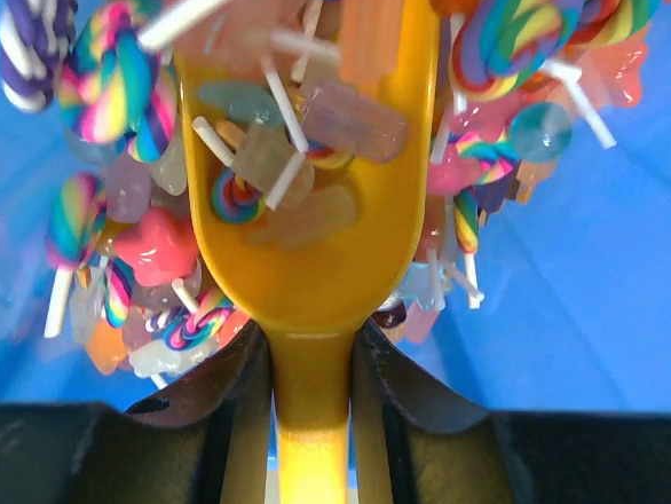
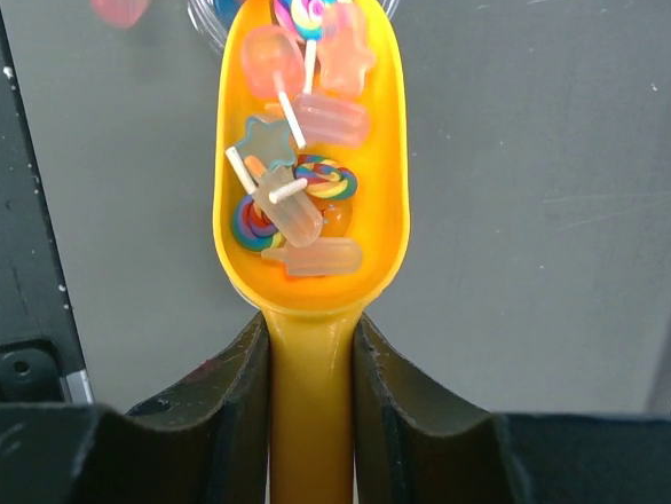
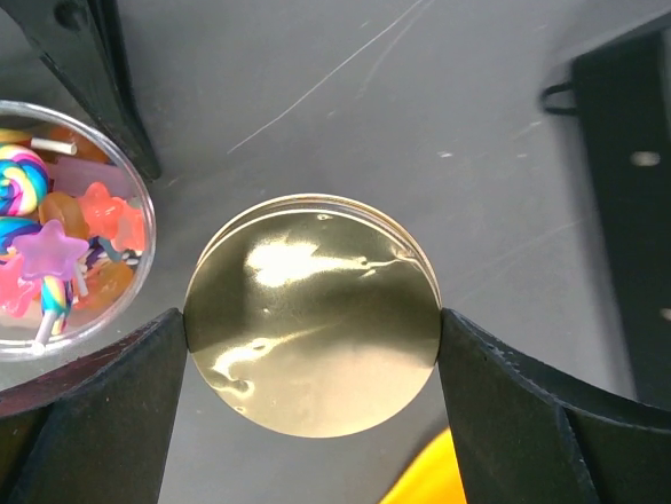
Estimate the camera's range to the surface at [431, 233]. About 261 mm.
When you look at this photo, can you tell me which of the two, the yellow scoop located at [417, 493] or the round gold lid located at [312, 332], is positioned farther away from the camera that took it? The yellow scoop.
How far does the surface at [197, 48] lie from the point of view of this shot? About 200 mm.
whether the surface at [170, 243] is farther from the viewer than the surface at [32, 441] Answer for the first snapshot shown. Yes.
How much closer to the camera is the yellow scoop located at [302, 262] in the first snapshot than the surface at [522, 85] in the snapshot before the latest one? 148 mm.
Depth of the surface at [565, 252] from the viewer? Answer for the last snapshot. About 298 mm.
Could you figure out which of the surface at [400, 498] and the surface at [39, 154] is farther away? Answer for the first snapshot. The surface at [39, 154].
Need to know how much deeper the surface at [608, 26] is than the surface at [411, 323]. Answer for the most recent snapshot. About 138 mm.
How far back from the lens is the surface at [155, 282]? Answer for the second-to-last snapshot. About 239 mm.
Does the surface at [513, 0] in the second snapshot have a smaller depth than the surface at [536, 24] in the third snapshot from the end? No.
